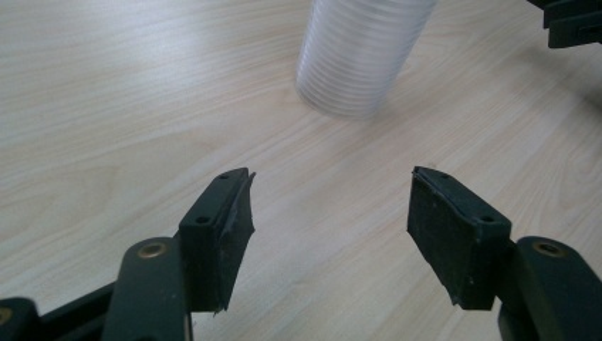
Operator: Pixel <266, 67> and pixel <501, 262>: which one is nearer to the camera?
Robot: pixel <501, 262>
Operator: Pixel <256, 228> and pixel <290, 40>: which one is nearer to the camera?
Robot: pixel <256, 228>
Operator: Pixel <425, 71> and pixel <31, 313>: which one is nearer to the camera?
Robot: pixel <31, 313>
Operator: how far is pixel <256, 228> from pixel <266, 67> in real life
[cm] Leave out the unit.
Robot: 13.3
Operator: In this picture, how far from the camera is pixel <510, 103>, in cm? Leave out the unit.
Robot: 28.3
